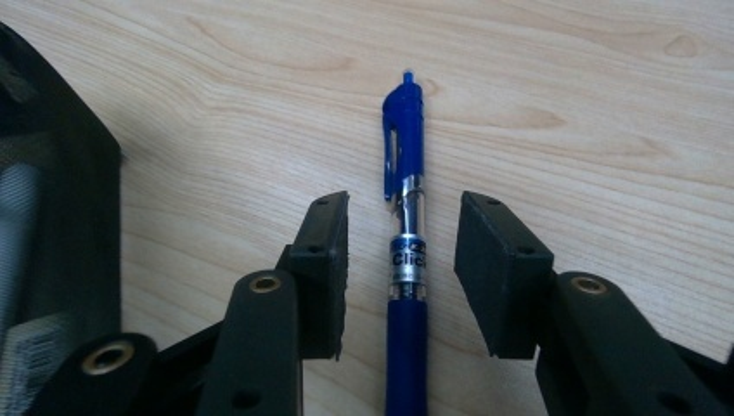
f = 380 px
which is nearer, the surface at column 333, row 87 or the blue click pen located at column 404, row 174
The blue click pen located at column 404, row 174.

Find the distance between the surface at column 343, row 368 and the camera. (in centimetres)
Approximately 11.1 centimetres.

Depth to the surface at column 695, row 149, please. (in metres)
Approximately 0.136 metres.

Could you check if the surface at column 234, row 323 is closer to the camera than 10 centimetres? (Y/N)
Y.

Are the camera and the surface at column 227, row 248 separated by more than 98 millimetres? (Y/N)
Y.

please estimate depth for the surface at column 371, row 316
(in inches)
Approximately 4.6 inches.

